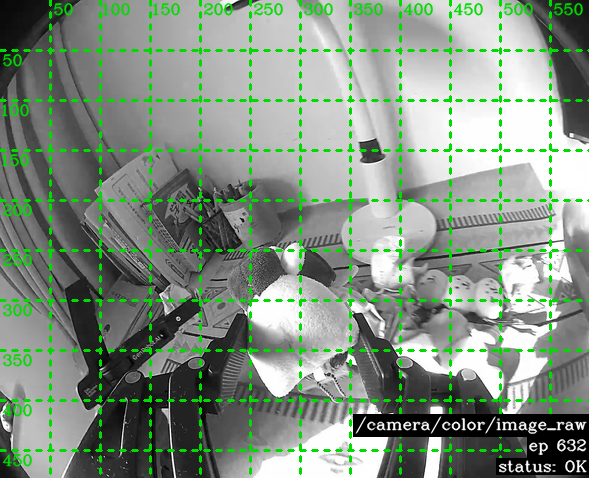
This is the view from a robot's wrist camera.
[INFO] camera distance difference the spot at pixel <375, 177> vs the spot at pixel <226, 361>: 0.235 m
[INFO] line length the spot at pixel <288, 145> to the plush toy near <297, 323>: 0.384 m
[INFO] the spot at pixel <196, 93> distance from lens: 0.338 m
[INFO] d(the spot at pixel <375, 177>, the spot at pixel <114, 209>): 0.468 m
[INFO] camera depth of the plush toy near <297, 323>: 0.100 m
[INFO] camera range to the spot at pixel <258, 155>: 0.422 m
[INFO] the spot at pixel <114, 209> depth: 0.321 m
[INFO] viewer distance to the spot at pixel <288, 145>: 0.393 m
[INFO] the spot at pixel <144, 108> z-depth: 0.368 m
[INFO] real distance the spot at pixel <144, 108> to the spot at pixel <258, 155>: 0.344 m
